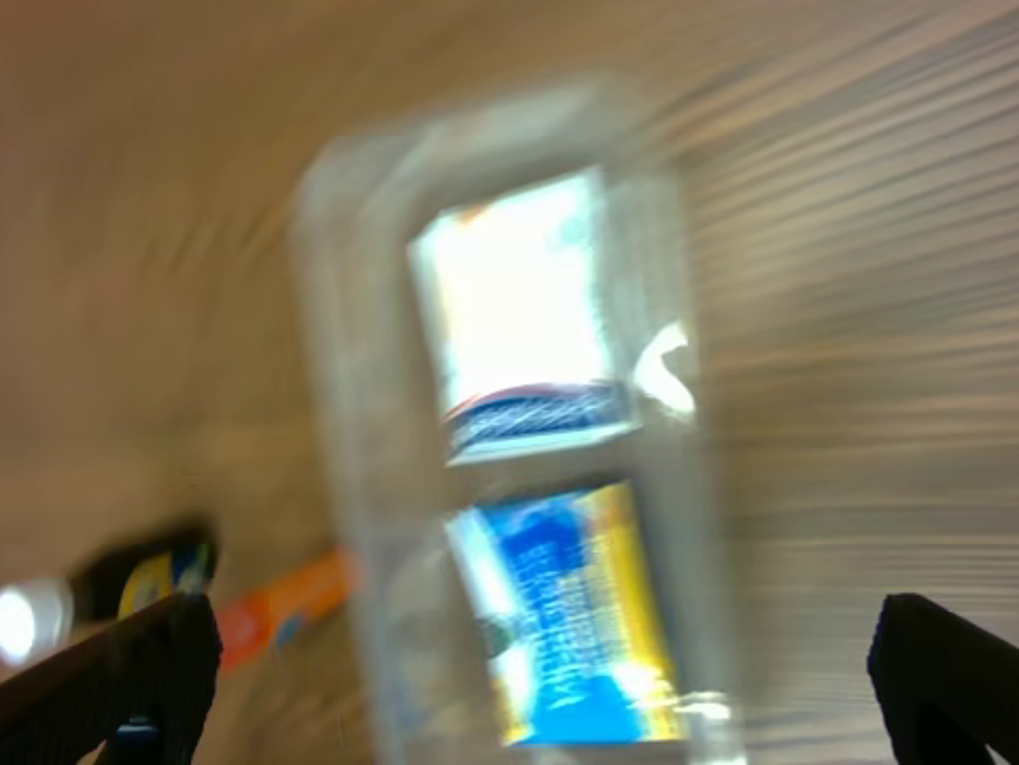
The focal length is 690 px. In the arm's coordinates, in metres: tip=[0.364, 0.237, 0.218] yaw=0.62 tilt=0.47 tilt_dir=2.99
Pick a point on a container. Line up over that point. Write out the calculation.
Container: pixel (448, 160)
Spot straight below the gripper: (714, 408)
Error right in the image: about -0.134 m
Error up in the image: about 0.118 m
Image right, in the arm's axes = (cos(yaw), sin(yaw)) = (cos(0.62), sin(0.62)) = (0.814, 0.581)
Image up, in the arm's axes = (-sin(yaw), cos(yaw)) = (-0.581, 0.814)
Move = error right * image right + error up * image up = -0.134 * (0.814, 0.581) + 0.118 * (-0.581, 0.814) = (-0.178, 0.018) m
Target = tip + move = (0.364, 0.237) + (-0.178, 0.018) = (0.186, 0.255) m
Length of the move = sqrt((-0.178)^2 + 0.018^2) = 0.179 m
Lined up before moving (within 0.02 m)? 0.179 >= 0.02, so no
